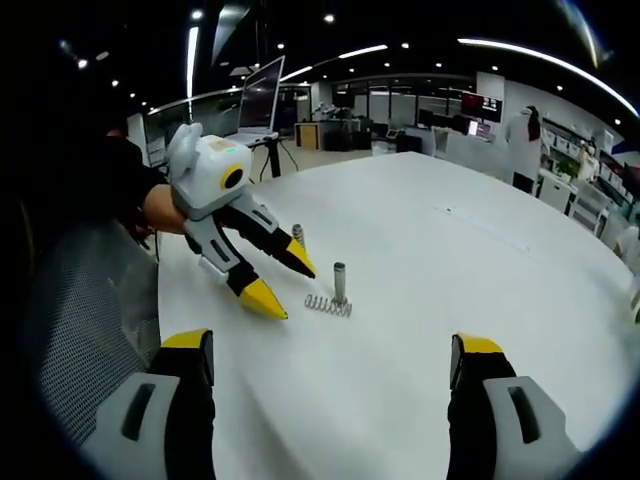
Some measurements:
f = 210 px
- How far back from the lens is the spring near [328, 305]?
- 9.5 in.
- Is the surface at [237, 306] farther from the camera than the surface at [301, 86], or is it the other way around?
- The surface at [301, 86].
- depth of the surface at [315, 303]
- 9.6 in.
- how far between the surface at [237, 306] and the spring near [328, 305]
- 4.5 in.
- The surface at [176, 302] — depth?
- 9.4 in.
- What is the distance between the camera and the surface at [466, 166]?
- 37.5 in.
